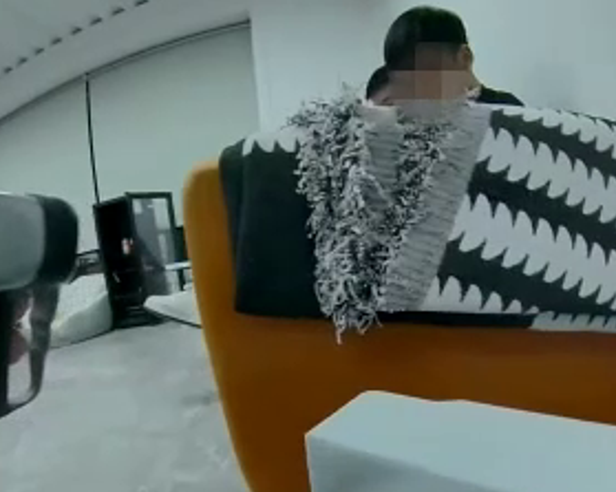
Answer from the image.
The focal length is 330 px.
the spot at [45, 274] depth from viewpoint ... 7.7 cm
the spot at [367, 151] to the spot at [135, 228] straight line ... 268.5 cm
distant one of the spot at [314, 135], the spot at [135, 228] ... the spot at [135, 228]
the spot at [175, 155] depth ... 297.7 cm
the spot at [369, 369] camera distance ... 27.6 cm
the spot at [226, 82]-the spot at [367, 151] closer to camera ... the spot at [367, 151]
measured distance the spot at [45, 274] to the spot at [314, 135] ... 22.4 cm
